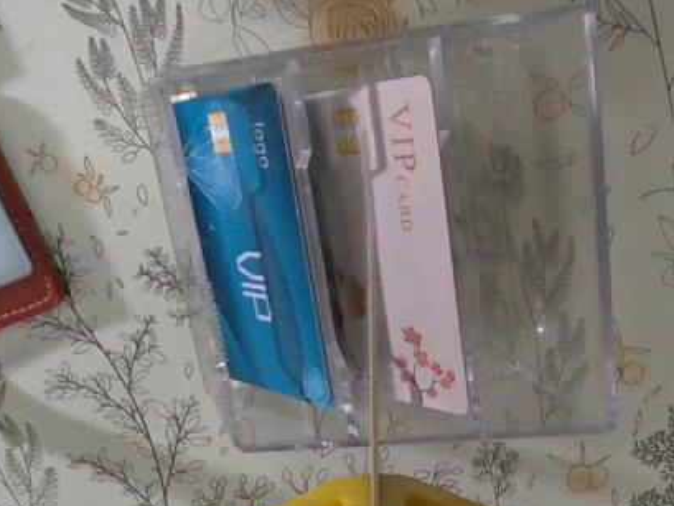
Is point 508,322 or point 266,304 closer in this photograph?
point 266,304

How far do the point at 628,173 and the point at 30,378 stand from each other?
0.213m

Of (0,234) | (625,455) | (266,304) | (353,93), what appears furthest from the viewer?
(625,455)

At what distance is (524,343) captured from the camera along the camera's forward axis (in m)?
0.213

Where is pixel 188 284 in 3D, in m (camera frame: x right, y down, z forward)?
(-0.049, 0.010, 0.215)

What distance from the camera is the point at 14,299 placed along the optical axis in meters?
0.210

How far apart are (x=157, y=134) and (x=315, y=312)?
8.0cm

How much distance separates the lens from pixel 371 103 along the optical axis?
15.7 cm

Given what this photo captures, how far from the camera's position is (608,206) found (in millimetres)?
208

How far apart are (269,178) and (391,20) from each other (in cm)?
6.8

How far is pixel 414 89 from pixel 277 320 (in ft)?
0.243

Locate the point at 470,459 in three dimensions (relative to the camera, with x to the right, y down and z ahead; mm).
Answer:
(48, 74, 229)

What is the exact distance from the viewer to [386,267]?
0.553 ft

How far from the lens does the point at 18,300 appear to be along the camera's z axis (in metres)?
0.210

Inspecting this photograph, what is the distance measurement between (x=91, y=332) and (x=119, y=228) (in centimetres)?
3.8

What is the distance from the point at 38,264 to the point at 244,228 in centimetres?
7.6

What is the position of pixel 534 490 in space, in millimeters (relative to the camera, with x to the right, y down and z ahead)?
(73, 87, 232)

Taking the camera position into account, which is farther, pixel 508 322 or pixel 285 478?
pixel 285 478

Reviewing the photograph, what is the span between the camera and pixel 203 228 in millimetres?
195

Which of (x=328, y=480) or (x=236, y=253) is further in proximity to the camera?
(x=328, y=480)

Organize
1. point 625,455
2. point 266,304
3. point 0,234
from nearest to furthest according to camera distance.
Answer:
point 266,304, point 0,234, point 625,455

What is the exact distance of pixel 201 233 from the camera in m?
0.197

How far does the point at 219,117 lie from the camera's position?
0.175 meters
